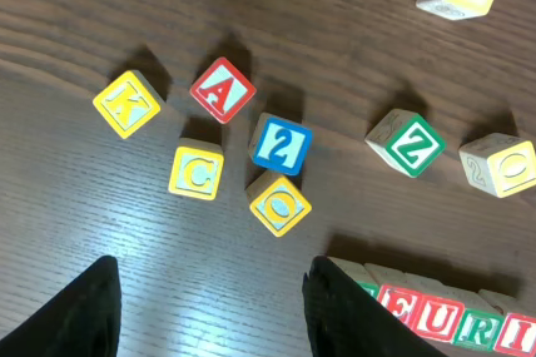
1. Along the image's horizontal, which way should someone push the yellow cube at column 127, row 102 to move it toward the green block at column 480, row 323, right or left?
right
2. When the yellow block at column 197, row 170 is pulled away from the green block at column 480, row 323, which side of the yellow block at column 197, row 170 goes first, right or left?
left
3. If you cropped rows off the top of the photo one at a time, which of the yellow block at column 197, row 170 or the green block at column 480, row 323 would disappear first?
the yellow block
